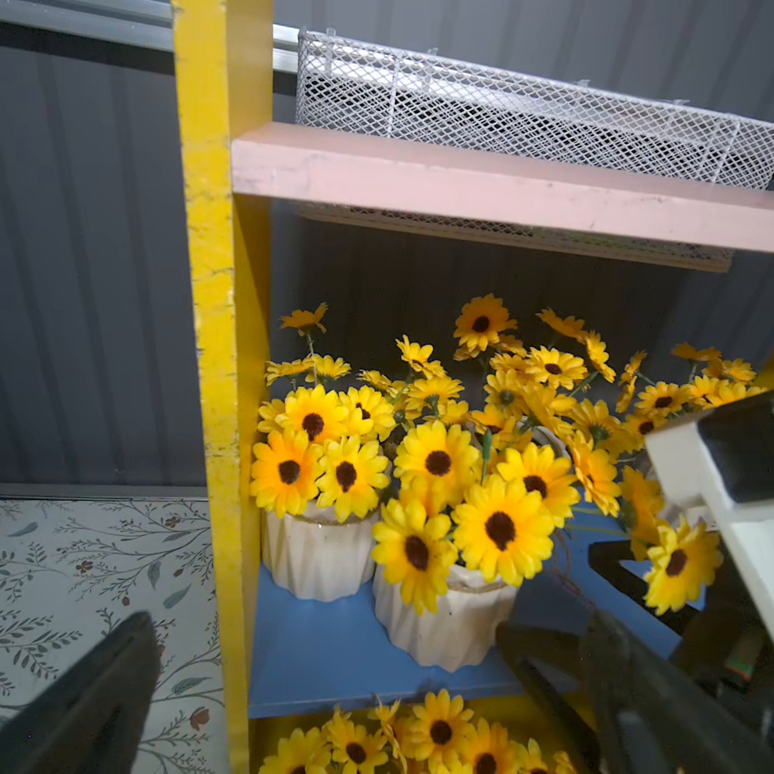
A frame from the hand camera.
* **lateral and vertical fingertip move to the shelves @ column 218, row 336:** Left by 1.8 in and up by 1.6 in
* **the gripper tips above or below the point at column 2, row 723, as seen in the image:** Above
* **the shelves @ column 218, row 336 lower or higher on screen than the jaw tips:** Higher
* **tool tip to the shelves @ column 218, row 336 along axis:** 2.6 in
